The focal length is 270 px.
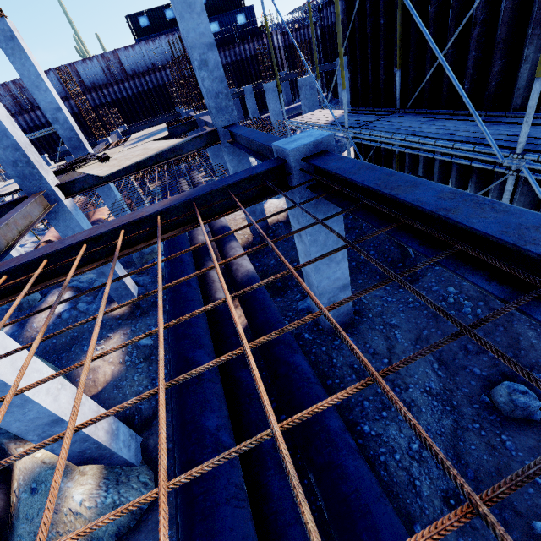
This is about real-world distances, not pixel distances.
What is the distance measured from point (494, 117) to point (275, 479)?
22.1 feet

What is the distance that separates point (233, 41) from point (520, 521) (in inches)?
1451

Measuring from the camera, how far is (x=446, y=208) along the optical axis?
1718 mm

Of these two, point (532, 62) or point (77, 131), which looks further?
point (77, 131)

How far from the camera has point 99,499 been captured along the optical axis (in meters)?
4.50

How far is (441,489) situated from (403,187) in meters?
3.63

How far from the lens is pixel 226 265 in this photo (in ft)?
23.5

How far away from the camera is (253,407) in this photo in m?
3.85

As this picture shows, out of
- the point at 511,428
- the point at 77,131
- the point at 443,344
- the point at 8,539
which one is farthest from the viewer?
the point at 77,131

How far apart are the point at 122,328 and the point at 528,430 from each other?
956 centimetres

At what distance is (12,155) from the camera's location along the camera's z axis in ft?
20.2

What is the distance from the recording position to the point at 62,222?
7.17 m

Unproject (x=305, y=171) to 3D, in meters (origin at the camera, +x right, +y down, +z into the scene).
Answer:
(0.42, -1.19, 3.24)

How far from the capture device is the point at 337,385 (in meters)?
4.46

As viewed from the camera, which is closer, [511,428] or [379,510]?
[379,510]

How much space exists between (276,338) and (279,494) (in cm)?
211

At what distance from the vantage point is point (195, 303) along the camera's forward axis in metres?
5.08

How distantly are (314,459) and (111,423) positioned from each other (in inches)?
160

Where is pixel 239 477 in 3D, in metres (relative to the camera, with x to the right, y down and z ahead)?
(-0.32, 2.17, 2.84)

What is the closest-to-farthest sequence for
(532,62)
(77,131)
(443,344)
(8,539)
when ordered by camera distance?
(443,344) → (532,62) → (8,539) → (77,131)

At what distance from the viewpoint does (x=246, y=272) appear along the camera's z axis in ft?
21.1

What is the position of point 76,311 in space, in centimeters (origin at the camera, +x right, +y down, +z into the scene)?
(-669, 141, 933)
